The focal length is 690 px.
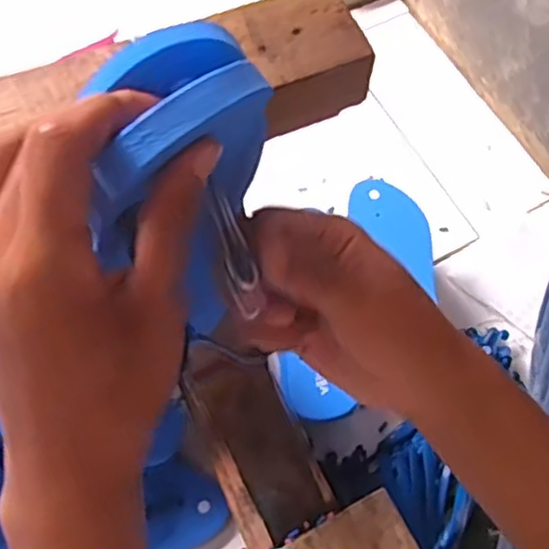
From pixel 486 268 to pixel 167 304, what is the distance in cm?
68.3

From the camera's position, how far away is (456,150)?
944mm

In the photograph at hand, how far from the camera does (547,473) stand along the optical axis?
1.100ft

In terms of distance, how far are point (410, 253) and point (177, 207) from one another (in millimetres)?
555

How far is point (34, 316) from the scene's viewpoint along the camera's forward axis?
22.4 centimetres

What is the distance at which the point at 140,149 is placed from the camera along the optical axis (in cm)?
22.7

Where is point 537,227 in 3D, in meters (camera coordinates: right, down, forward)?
(0.344, -0.062, 0.870)

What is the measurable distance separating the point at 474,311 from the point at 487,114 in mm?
310

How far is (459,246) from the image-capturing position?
0.88 meters

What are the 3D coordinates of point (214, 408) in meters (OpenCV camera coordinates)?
(-0.047, 0.109, 0.608)

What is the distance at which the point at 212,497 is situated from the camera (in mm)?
766

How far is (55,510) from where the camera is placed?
25.9cm

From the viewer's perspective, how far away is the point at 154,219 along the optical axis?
0.24m

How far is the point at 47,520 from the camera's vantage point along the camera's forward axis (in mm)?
262

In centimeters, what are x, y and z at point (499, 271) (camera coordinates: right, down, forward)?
(28.6, -0.5, 85.3)

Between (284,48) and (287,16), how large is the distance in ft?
0.07
